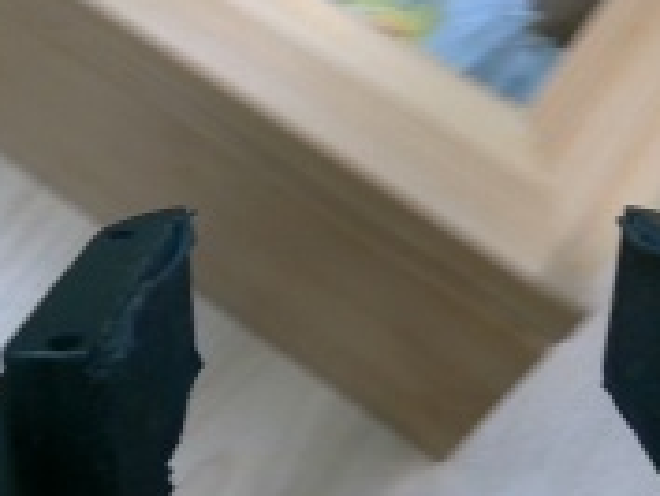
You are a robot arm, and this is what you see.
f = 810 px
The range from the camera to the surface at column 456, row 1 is 16.7 centimeters.
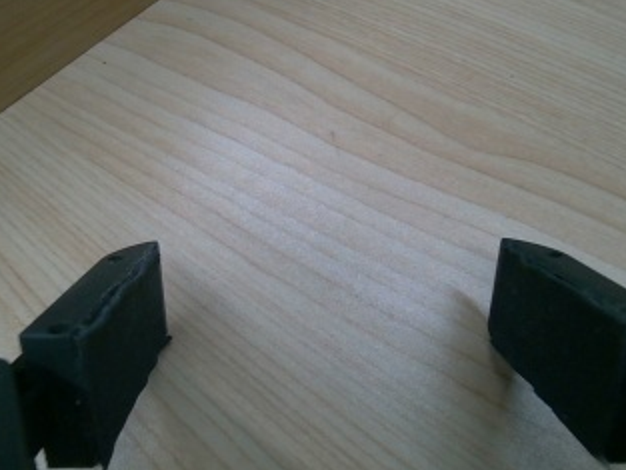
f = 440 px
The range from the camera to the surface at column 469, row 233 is 11.6 centimeters.
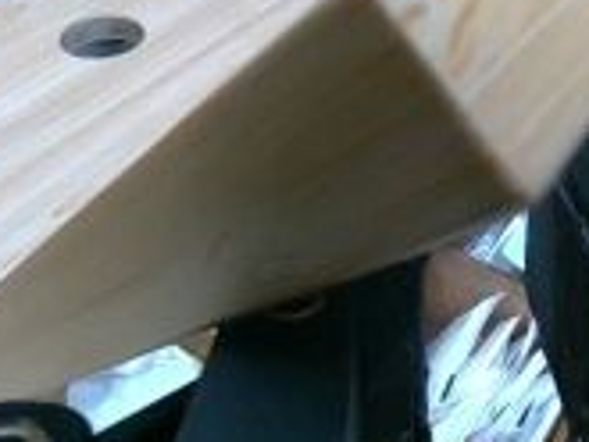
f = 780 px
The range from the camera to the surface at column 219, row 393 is 6.7 centimeters.
